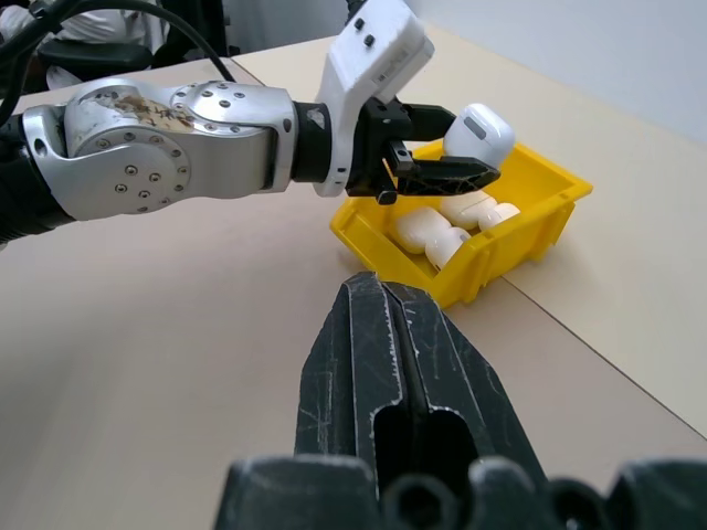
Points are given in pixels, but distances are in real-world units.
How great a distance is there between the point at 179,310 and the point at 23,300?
11.9 centimetres

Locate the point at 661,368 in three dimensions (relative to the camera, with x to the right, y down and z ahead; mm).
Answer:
(230, 77, 318)

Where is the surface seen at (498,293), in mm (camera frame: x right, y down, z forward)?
(124, 24, 359)

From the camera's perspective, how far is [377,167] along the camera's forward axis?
27.7 centimetres

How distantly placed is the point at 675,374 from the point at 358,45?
0.317 meters

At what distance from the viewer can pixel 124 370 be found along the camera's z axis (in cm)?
29.2

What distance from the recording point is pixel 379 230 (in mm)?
373

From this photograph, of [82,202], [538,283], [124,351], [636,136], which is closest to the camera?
[82,202]

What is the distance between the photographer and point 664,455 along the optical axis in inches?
10.72

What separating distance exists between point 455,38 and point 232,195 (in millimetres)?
746

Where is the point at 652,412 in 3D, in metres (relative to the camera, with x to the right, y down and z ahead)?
(0.206, 0.101, 0.292)

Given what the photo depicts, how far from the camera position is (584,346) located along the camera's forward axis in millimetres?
329

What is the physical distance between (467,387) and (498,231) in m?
0.259

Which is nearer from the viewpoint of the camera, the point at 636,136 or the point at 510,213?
the point at 510,213

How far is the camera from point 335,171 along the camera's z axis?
0.263 metres

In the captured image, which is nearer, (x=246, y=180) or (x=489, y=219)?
(x=246, y=180)

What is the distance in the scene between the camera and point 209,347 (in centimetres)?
30.7

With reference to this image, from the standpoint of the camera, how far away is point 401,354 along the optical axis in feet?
0.220

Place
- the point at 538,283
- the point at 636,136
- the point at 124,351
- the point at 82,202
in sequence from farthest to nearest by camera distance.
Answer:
1. the point at 636,136
2. the point at 538,283
3. the point at 124,351
4. the point at 82,202

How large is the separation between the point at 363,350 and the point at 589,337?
328 millimetres

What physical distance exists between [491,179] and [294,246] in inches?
6.86

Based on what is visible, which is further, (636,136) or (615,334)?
(636,136)

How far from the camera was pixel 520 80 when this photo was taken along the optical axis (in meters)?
0.696
